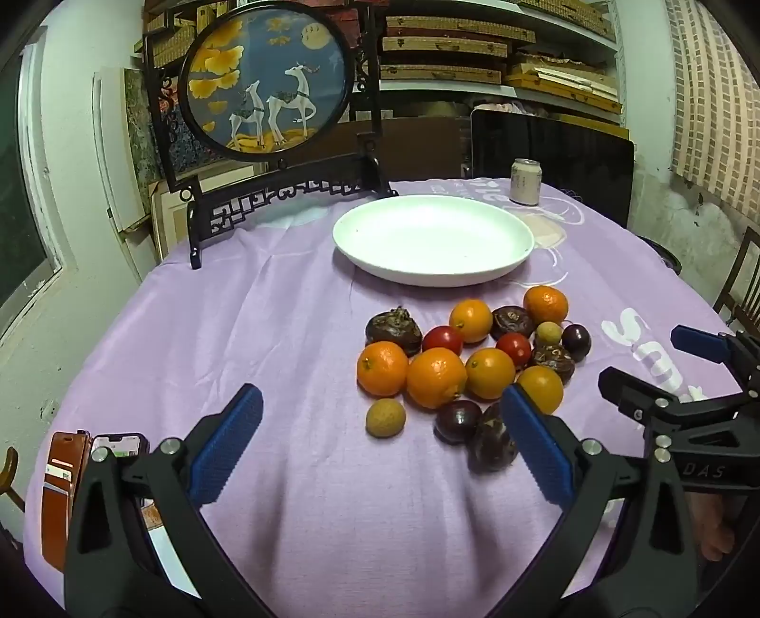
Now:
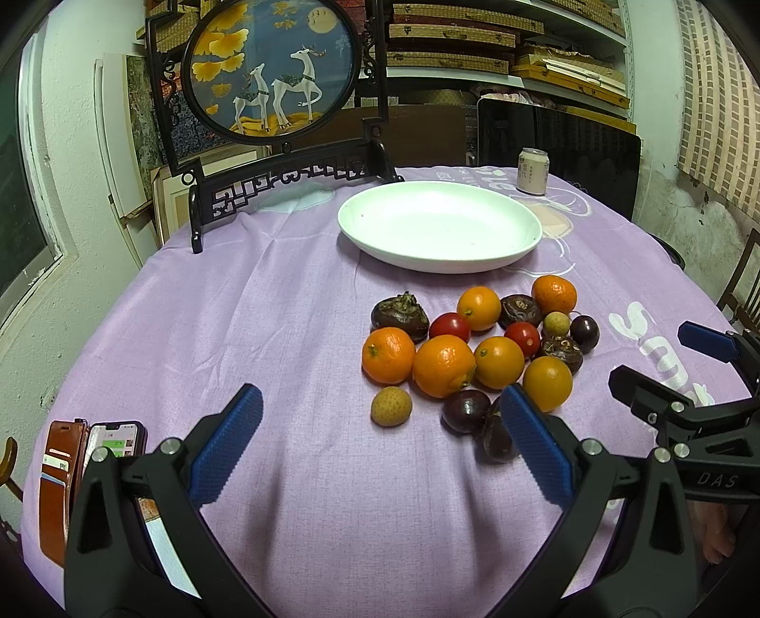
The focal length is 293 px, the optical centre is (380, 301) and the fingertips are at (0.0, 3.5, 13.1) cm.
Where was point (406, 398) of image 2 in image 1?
[399, 409]
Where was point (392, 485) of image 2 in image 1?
[386, 493]
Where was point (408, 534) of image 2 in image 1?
[402, 540]
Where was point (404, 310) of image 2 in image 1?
[397, 324]
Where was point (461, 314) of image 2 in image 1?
[454, 327]
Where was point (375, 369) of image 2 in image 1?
[370, 382]
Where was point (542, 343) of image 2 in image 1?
[533, 353]
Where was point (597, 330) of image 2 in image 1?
[589, 338]
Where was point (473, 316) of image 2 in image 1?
[465, 329]
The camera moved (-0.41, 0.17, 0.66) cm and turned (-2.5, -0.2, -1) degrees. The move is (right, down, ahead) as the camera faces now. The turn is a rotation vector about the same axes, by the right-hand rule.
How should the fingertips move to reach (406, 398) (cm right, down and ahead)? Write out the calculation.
Same point in image 1: (399, 409)
Lens distortion: small
Corrected for the turn = (399, 409) rotated by (2.5, 0.2, 1) degrees = (398, 395)
Disparity in x = 398 − 406 = -8 px, too small to triangulate
Depth by eye ≈ 17.2 cm
Right of the camera ≈ 1.6 cm
Down from the camera ≈ 6.0 cm
From the fingertips = (right, down, depth) − fingertips = (1.6, 6.0, 17.2) − (0.0, 3.5, 13.1) = (1.6, 2.5, 4.1) cm
Between the fingers? no
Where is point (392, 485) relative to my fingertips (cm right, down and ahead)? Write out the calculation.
Same point in image 1: (386, 493)
Lens distortion: too large to triangulate
Depth by eye ≈ 14.4 cm
Right of the camera ≈ 0.7 cm
Down from the camera ≈ 10.6 cm
From the fingertips = (right, down, depth) − fingertips = (0.7, 10.6, 14.4) − (0.0, 3.5, 13.1) = (0.7, 7.1, 1.3) cm
Between the fingers? no
